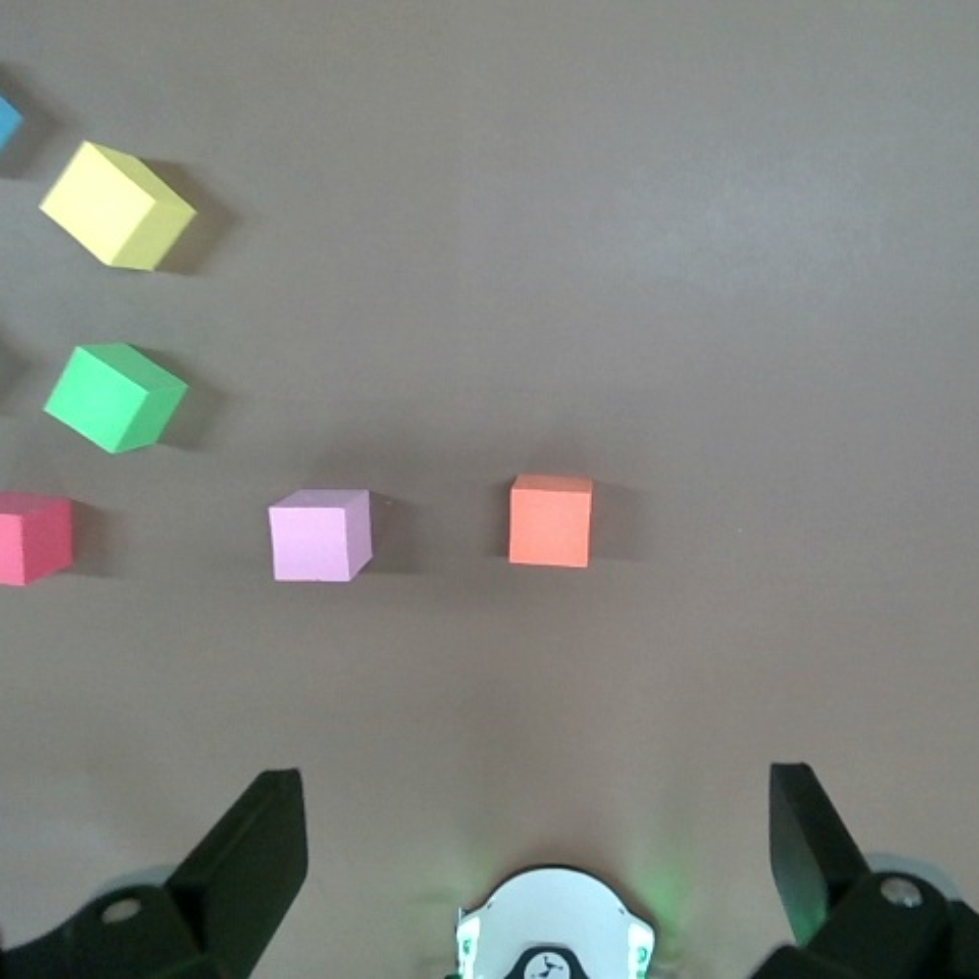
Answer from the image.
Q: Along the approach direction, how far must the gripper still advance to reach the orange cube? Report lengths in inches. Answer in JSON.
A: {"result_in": 17.7}
